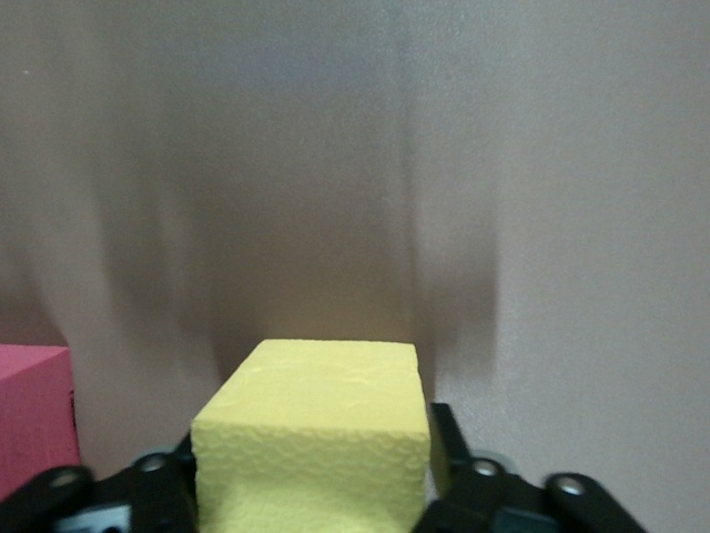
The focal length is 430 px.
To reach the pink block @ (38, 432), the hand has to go left.
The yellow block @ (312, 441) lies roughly 6.6 centimetres from the fingertips.
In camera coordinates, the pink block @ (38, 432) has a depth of 15.8 centimetres.
